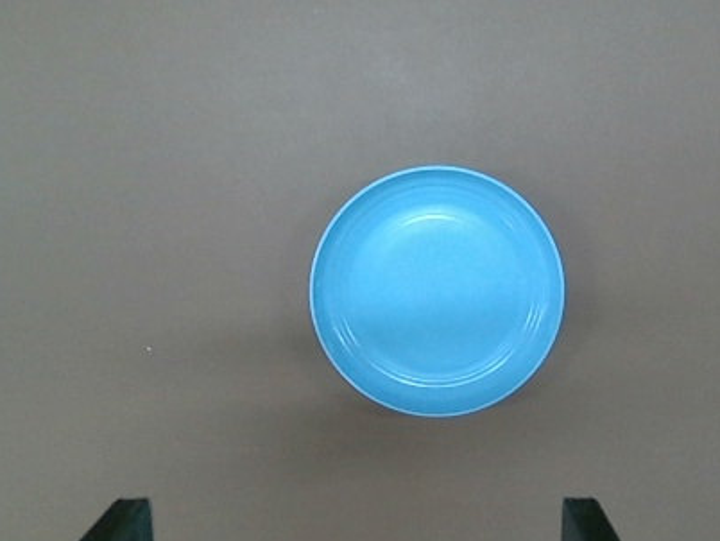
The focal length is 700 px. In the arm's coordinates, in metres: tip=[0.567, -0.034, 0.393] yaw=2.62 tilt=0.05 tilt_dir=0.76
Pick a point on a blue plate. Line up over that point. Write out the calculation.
Blue plate: pixel (437, 292)
Going straight down, the gripper lands at: (397, 263)
Error right in the image ~ 0.032 m
Error up in the image ~ -0.024 m
Image right, in the arm's axes = (cos(yaw), sin(yaw)) = (cos(2.62), sin(2.62)) = (-0.867, 0.498)
Image up, in the arm's axes = (-sin(yaw), cos(yaw)) = (-0.498, -0.867)
Move = error right * image right + error up * image up = 0.032 * (-0.867, 0.498) + (-0.024) * (-0.498, -0.867) = (-0.016, 0.037) m
Target = tip + move = (0.567, -0.034) + (-0.016, 0.037) = (0.551, 0.003) m
Distance to move = sqrt((-0.016)**2 + 0.037**2) = 0.040 m
Already lined up (within 0.02 m)? 0.040 >= 0.02, so no
